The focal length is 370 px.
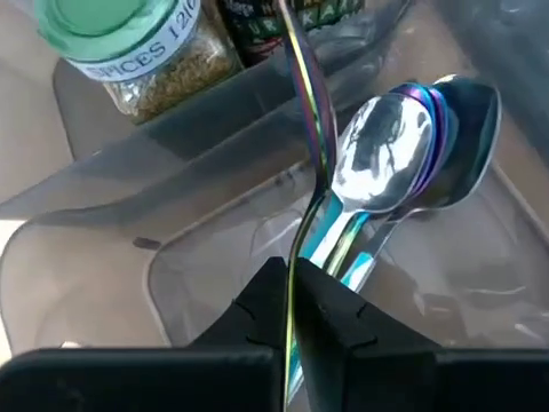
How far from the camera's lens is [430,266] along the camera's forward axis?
0.17 meters

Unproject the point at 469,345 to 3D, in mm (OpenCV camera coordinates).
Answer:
(82, 59, 160)

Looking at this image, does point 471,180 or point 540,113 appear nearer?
point 471,180

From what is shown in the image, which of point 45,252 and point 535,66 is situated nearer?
point 535,66

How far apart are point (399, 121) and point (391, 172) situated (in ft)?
0.06

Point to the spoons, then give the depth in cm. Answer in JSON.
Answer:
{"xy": [399, 136], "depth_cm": 14.3}

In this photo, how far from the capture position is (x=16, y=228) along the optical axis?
0.714 feet

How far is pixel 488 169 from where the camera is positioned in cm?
17.1

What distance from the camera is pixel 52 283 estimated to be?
0.21 meters

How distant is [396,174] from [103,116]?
175 millimetres

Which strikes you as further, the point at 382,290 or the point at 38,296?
the point at 38,296

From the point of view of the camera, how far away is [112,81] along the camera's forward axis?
0.10m

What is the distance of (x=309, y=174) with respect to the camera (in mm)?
189

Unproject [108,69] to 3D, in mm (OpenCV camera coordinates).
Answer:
(-45, -37, 97)

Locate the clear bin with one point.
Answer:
(225, 263)

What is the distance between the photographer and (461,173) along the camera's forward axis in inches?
5.92

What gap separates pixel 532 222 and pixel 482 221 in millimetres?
20

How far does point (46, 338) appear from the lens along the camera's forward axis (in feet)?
0.66

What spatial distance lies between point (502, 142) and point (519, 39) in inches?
2.02

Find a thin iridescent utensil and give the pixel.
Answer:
[319,136]
